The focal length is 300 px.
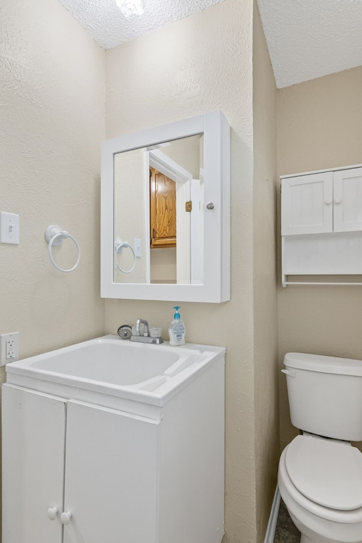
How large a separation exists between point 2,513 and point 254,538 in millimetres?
984

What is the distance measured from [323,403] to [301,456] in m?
0.32

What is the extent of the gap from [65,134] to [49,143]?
122 mm

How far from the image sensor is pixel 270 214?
5.60ft

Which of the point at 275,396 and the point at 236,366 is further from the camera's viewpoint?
the point at 275,396

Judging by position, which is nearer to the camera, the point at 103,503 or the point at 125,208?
the point at 103,503

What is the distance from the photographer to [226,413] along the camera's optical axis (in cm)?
129

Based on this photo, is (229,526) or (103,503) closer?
(103,503)

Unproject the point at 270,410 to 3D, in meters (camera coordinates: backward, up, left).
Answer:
(-1.57, -0.73, -0.47)

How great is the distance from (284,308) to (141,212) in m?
1.08

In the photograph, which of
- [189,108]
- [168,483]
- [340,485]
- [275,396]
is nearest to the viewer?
[168,483]

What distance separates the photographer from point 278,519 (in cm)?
158

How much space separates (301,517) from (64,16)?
91.8 inches

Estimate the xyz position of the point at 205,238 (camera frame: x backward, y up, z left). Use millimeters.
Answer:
(-1270, 139, -106)

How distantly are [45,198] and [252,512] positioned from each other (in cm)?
158

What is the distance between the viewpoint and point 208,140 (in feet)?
4.15

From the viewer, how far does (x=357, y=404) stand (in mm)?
1471

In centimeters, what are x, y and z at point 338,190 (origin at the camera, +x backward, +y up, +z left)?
(-162, 44, -85)

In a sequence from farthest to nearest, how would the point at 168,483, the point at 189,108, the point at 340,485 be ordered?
1. the point at 189,108
2. the point at 340,485
3. the point at 168,483

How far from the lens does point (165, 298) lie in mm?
1367

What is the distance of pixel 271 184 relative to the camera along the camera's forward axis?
5.66 ft

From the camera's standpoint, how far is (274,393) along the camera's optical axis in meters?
1.74

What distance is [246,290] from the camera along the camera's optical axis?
128cm
